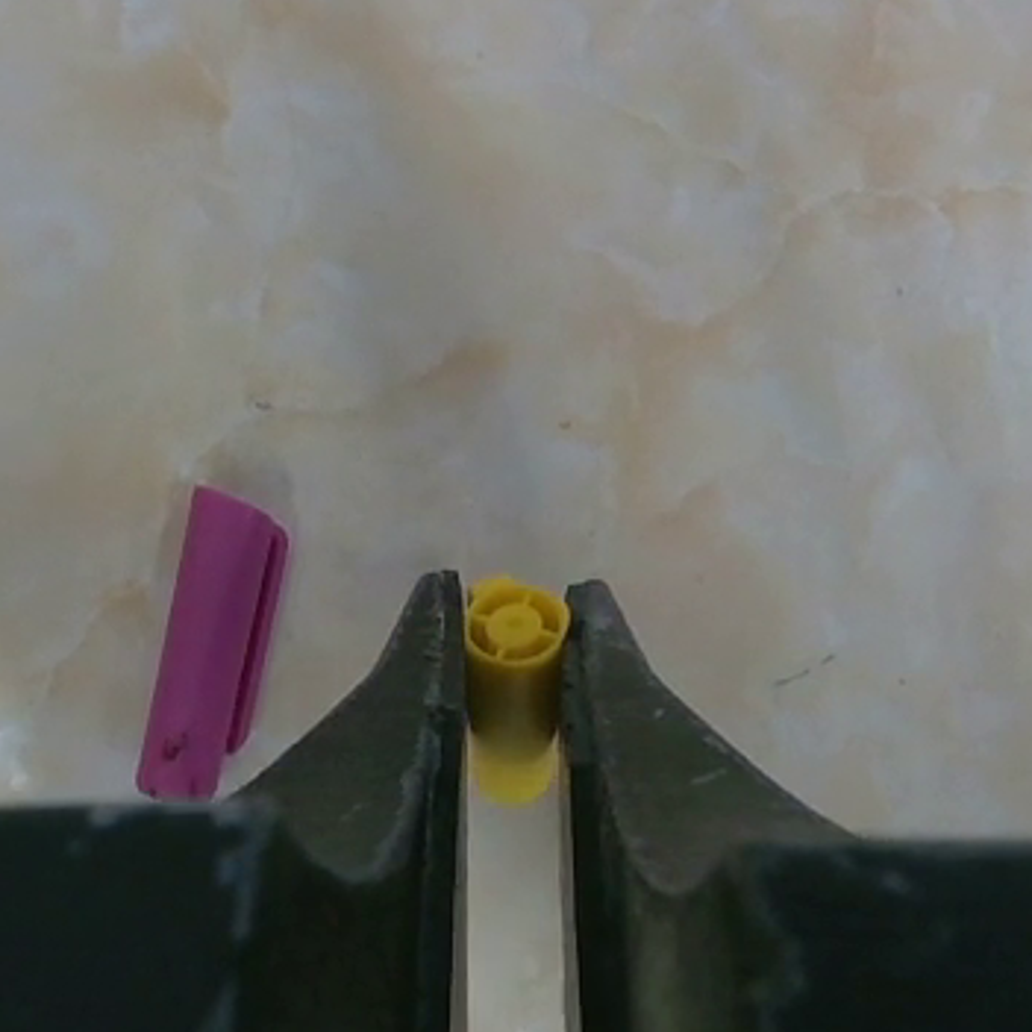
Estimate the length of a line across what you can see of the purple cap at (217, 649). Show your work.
Real size ≈ 1.4 cm
Edge pixels: (166, 639), (261, 658)
Size in pixels = √((261 - 166)² + (658 - 639)²) = 97 px
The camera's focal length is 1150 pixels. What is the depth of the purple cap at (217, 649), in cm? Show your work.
Distance from the camera = focal length × real size / size in pixels = 1150 × 1.4 / 97 = 16.6 cm
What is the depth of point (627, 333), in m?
0.187
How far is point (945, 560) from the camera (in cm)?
20.5
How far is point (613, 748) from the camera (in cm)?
9.1
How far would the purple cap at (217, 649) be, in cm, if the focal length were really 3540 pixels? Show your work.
Distance from the camera = focal length × real size / size in pixels = 3540 × 1.4 / 97 = 51.1 cm
